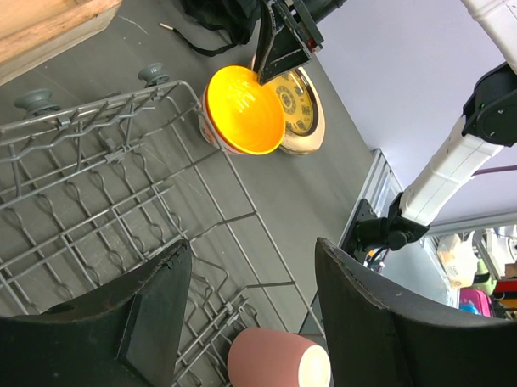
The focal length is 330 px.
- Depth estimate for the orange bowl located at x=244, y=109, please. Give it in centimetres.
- 48.2 centimetres
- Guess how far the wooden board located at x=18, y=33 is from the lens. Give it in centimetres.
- 29.1 centimetres
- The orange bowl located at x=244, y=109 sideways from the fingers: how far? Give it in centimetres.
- 1.2 centimetres to the left
